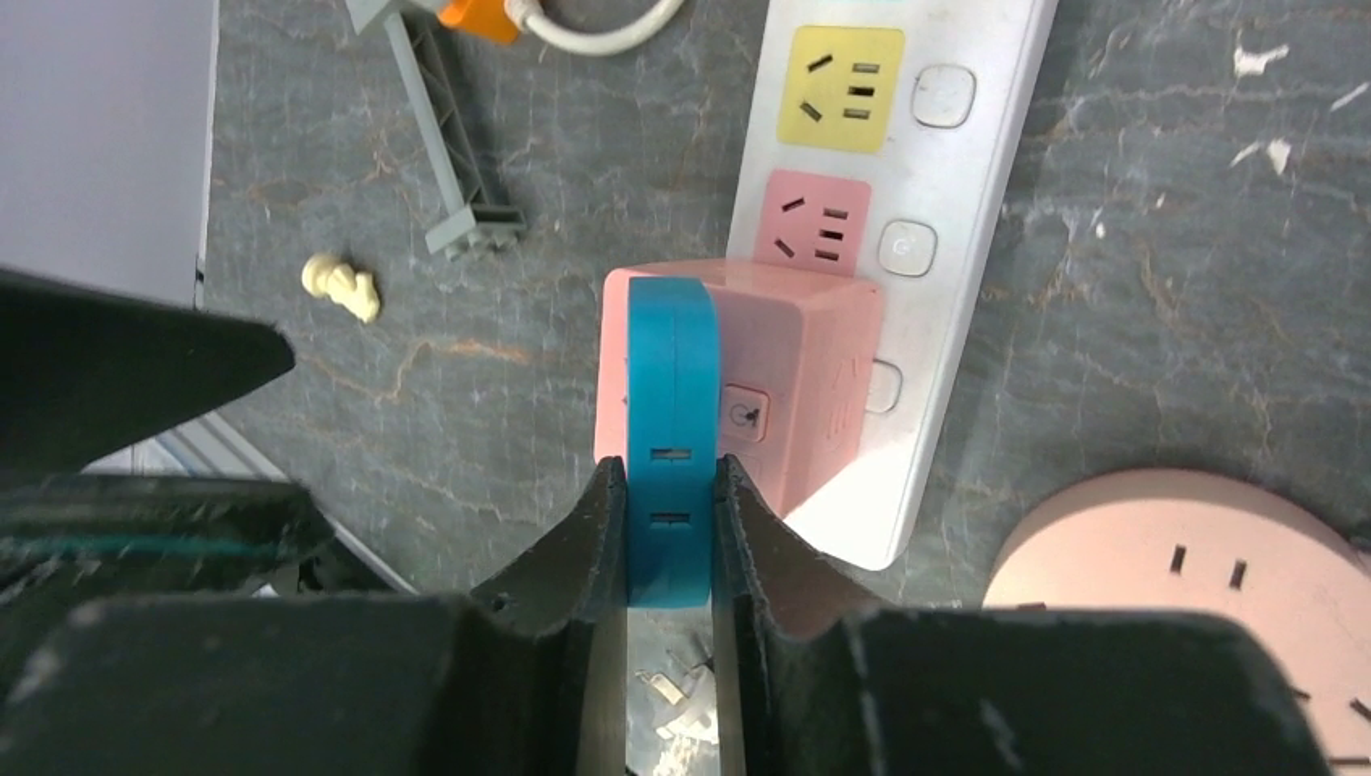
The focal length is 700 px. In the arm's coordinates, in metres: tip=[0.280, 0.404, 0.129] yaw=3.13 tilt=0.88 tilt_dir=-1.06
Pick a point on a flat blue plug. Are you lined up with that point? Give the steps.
Flat blue plug: at (670, 437)
Where the gripper would land if lowered straight down: (728, 444)
Gap right in the picture: about 0.012 m (as if seen from straight overhead; perspective puts the point's pixel left of the landing spot)
Gap up in the picture: about 0.013 m
Picture right, in the arm's axes = (cos(yaw), sin(yaw)) = (cos(3.13), sin(3.13)) = (-1.000, 0.012)
Picture up, in the arm's axes = (-sin(yaw), cos(yaw)) = (-0.012, -1.000)
Move = gap right * picture right + gap up * picture up = 0.012 * (-1.000, 0.012) + 0.013 * (-0.012, -1.000) = (-0.012, -0.013) m
New position = tip + move = (0.280, 0.404) + (-0.012, -0.013) = (0.268, 0.391) m
Length of the move = sqrt((-0.012)^2 + (-0.013)^2) = 0.018 m
Lined up (within 0.02 m)? 0.018 < 0.02, so yes
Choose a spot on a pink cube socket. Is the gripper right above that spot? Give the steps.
Pink cube socket: at (776, 380)
Where the gripper would land if lowered straight down: (728, 444)
Gap right in the picture: about 0.013 m
Gap up in the picture: about 0.017 m
Picture right, in the arm's axes = (cos(yaw), sin(yaw)) = (cos(3.13), sin(3.13)) = (-1.000, 0.012)
Picture up, in the arm's axes = (-sin(yaw), cos(yaw)) = (-0.012, -1.000)
Move = gap right * picture right + gap up * picture up = 0.013 * (-1.000, 0.012) + 0.017 * (-0.012, -1.000) = (-0.013, -0.017) m
New position = tip + move = (0.280, 0.404) + (-0.013, -0.017) = (0.267, 0.387) m
Length of the move = sqrt((-0.013)^2 + (-0.017)^2) = 0.021 m
Lined up (within 0.02 m)? 0.021 >= 0.02, so no
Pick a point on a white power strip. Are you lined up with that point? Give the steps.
White power strip: at (954, 210)
Where the gripper would land if lowered straight down: (728, 444)
Gap right in the picture: about 0.038 m
Gap up in the picture: about 0.058 m
Picture right, in the arm's axes = (cos(yaw), sin(yaw)) = (cos(3.13), sin(3.13)) = (-1.000, 0.012)
Picture up, in the arm's axes = (-sin(yaw), cos(yaw)) = (-0.012, -1.000)
Move = gap right * picture right + gap up * picture up = 0.038 * (-1.000, 0.012) + 0.058 * (-0.012, -1.000) = (-0.039, -0.058) m
New position = tip + move = (0.280, 0.404) + (-0.039, -0.058) = (0.241, 0.346) m
Length of the move = sqrt((-0.039)^2 + (-0.058)^2) = 0.070 m
Lined up (within 0.02 m)? 0.070 >= 0.02, so no
